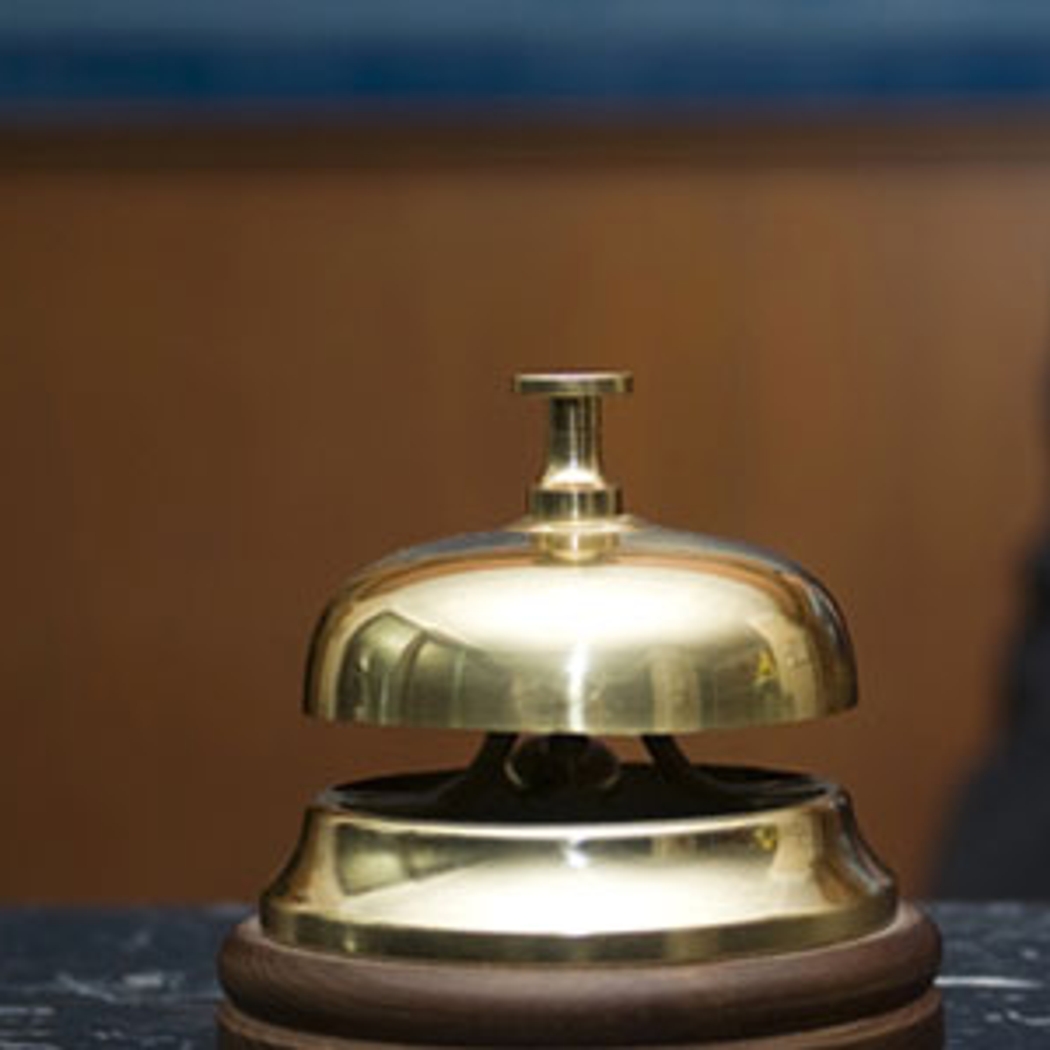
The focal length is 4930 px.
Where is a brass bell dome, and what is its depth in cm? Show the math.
Location: (579, 617)
Edge pixels: (327, 617), (838, 617)
Span in the image = 838 - 327 = 511 px
True span: about 7.5 cm
Depth = focal length * true span / span in the image = 4930 * 7.5 / 511 = 72.4 cm
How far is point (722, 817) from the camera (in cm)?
73.6
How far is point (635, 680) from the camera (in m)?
0.712
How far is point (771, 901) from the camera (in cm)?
73.1
